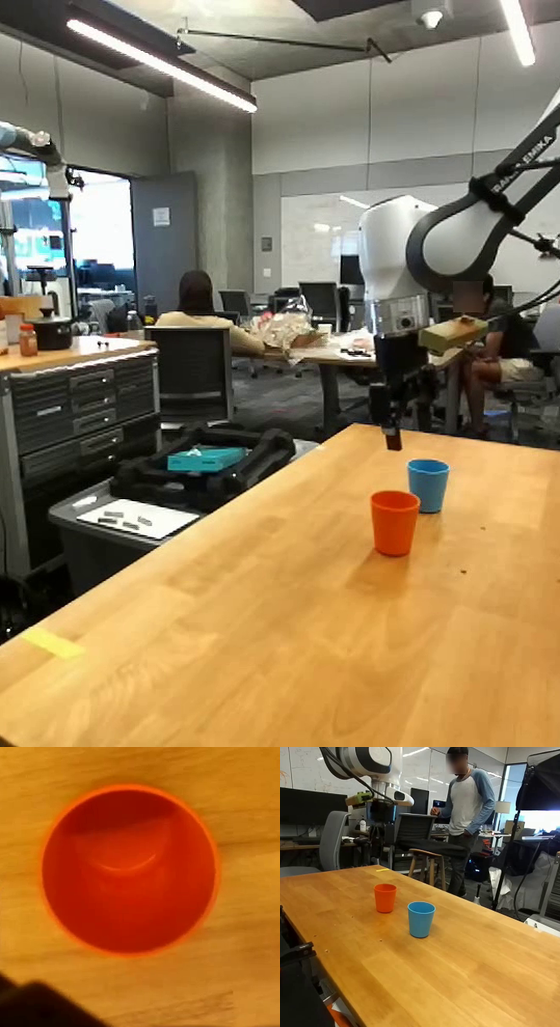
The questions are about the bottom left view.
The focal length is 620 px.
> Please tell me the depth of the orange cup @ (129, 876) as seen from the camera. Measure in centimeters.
approx. 35.3 centimeters
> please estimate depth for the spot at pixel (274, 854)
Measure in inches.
approx. 14.0 inches
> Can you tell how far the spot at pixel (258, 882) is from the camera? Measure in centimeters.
approx. 36.1 centimeters
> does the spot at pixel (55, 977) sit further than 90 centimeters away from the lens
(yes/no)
no
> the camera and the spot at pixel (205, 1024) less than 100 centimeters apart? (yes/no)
yes
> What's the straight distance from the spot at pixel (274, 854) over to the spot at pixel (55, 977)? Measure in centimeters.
approx. 14.4 centimeters
